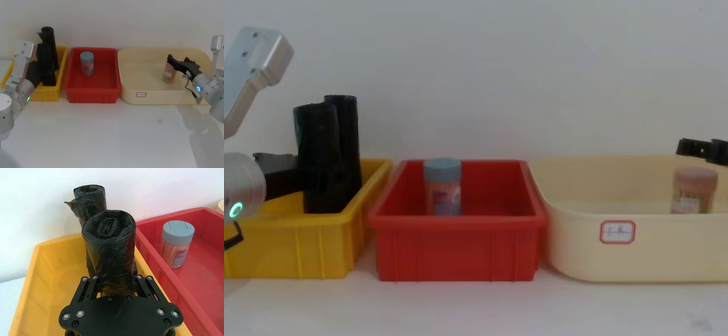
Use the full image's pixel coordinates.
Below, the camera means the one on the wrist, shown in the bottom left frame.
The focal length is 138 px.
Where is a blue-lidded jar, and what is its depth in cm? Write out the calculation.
Pixel: (176, 250)
Edges: (162, 240), (188, 248)
Span in pixels = √((188 - 162)² + (248 - 240)²) = 27 px
Physical span ≈ 4.5 cm
Depth = focal length · physical span / span in pixels = 138 · 4.5 / 27 = 23.0 cm
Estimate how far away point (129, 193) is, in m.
0.248
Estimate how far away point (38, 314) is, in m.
0.197
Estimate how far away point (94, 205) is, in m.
0.179
